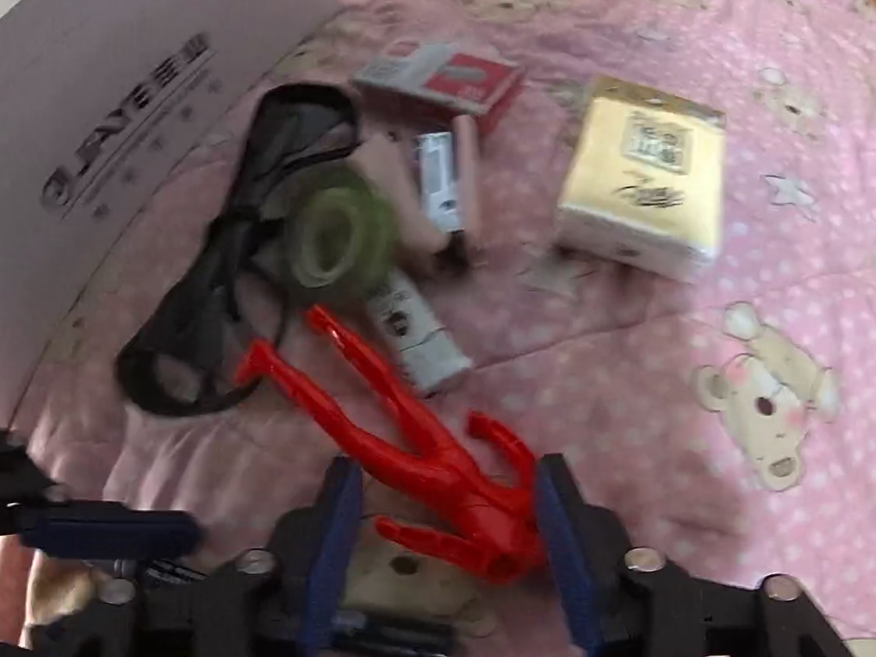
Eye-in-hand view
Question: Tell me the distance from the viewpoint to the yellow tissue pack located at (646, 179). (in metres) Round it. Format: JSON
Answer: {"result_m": 0.14}

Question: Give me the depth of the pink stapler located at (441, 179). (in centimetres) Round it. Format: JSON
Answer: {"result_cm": 16}

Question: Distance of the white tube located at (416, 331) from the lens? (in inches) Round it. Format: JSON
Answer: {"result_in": 6}

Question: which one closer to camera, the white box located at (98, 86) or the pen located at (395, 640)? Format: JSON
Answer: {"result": "pen"}

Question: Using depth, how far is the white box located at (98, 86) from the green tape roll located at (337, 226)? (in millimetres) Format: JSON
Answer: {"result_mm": 125}

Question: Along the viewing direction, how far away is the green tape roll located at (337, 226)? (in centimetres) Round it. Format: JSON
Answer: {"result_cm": 15}

